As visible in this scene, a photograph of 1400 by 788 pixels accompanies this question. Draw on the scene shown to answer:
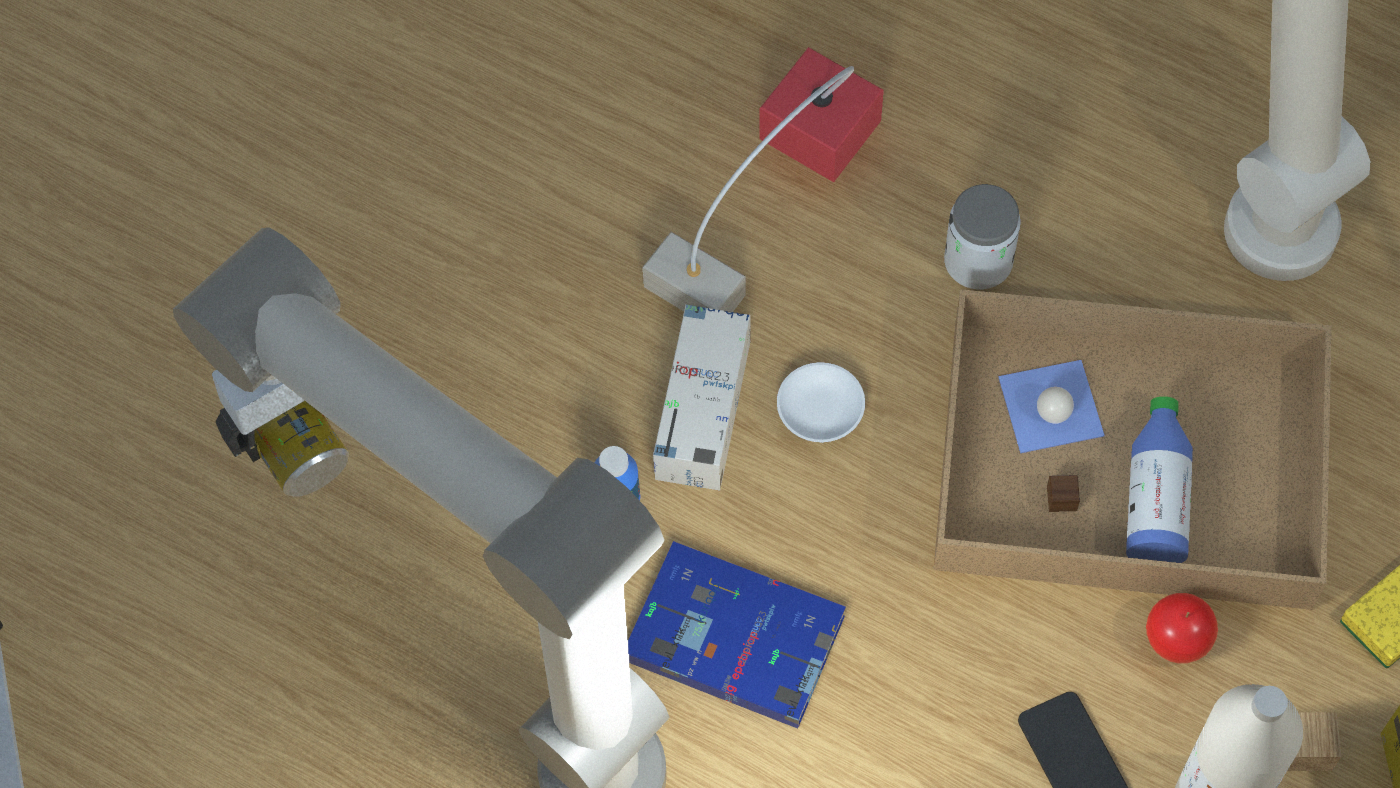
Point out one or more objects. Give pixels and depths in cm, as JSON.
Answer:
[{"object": "cube", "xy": [1318, 743], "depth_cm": 265.6}, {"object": "jar", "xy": [982, 236], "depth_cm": 284.0}]

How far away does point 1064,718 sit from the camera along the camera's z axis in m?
2.71

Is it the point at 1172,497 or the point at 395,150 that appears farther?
the point at 395,150

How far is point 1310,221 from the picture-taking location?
113.10 inches

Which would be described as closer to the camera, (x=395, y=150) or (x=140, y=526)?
(x=140, y=526)

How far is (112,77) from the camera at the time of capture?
3083mm

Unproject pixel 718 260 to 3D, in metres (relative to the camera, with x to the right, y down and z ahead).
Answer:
(0.020, -0.148, 2.906)

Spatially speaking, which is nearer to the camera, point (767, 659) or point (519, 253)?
point (767, 659)

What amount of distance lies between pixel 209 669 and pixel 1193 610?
3.371 ft

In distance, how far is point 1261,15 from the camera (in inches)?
121.66

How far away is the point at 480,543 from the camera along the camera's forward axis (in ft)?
9.25

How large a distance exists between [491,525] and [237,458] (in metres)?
0.81

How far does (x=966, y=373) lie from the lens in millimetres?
2892

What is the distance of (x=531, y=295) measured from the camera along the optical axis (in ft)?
9.67

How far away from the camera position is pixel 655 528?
210.7 centimetres

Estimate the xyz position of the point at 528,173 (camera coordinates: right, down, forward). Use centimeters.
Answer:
(-19.7, -25.3, 301.6)

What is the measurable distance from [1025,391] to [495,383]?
58.3 cm

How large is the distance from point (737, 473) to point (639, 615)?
204 millimetres
